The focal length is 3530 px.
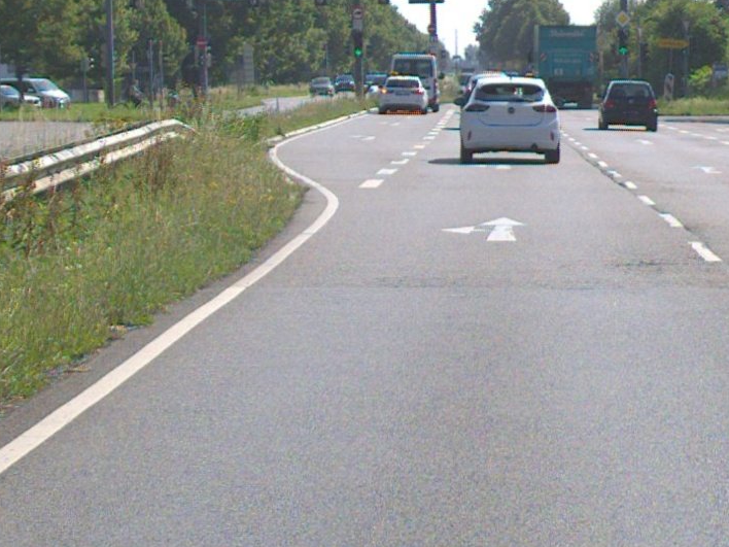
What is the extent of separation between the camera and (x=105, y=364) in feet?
61.0

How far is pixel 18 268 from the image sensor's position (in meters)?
21.2

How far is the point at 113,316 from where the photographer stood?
64.8ft

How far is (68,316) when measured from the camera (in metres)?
20.1
